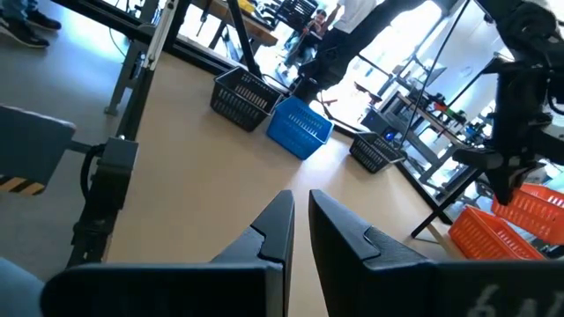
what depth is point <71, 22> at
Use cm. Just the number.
196.5
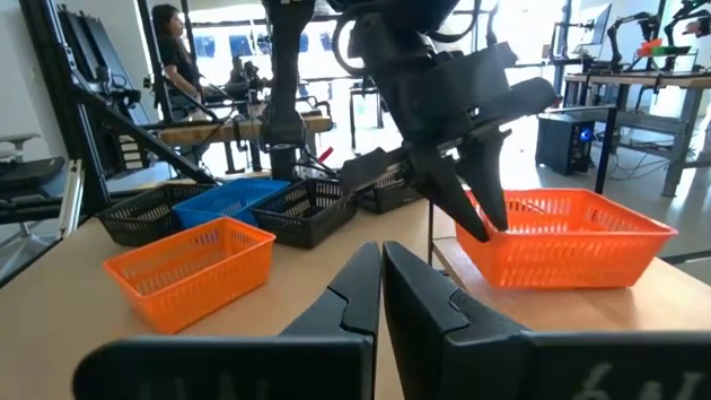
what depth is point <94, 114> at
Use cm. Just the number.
66.3
